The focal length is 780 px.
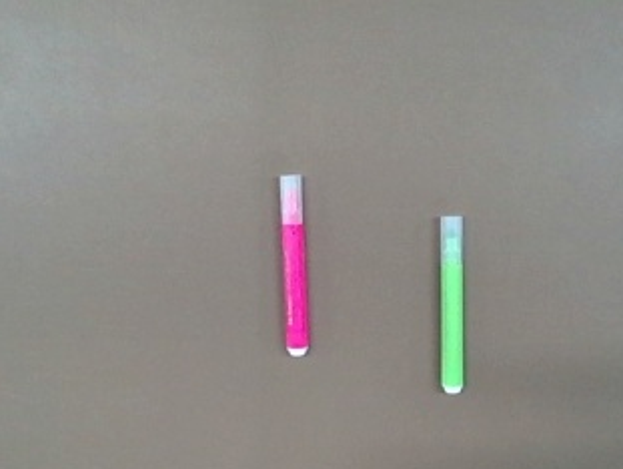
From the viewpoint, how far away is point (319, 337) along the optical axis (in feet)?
1.908

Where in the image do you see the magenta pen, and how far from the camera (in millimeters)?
(295, 265), 571 millimeters

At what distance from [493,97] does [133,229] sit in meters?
0.279

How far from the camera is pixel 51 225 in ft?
1.879

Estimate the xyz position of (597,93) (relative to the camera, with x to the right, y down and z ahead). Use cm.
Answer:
(20.6, -10.0, 57.6)

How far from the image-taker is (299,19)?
1.864 ft

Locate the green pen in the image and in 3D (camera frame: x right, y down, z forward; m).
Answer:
(451, 301), at (0.103, 0.050, 0.575)

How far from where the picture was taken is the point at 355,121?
57.4 centimetres

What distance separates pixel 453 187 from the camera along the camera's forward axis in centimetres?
57.8

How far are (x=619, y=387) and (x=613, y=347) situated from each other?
1.26 inches

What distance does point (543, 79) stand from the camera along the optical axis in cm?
57.4

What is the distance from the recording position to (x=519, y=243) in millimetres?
581

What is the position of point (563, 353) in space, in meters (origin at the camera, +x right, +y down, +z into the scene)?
(0.191, 0.091, 0.585)

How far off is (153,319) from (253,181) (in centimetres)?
12.8

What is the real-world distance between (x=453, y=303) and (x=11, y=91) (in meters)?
0.357

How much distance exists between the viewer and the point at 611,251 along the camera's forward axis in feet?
1.909
